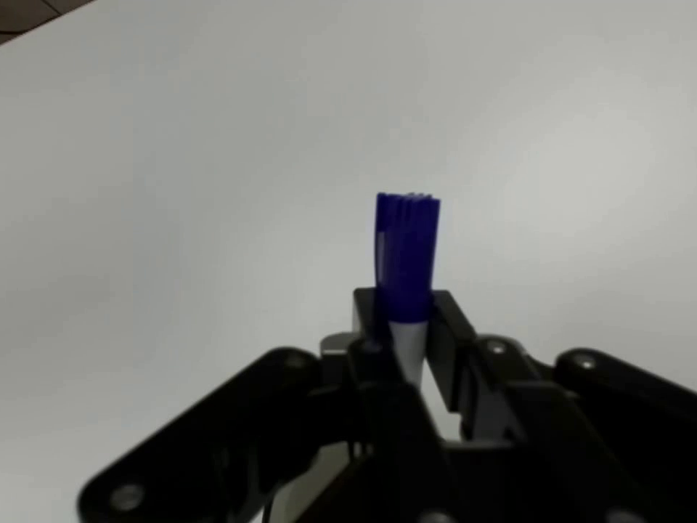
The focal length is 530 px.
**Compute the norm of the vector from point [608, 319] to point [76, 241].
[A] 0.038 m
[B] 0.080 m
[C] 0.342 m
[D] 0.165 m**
C

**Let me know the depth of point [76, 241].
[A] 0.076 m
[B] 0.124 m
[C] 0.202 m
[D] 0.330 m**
D

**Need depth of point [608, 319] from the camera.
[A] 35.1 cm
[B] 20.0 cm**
A

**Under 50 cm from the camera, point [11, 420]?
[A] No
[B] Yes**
B

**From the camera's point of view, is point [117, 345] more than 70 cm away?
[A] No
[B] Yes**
A

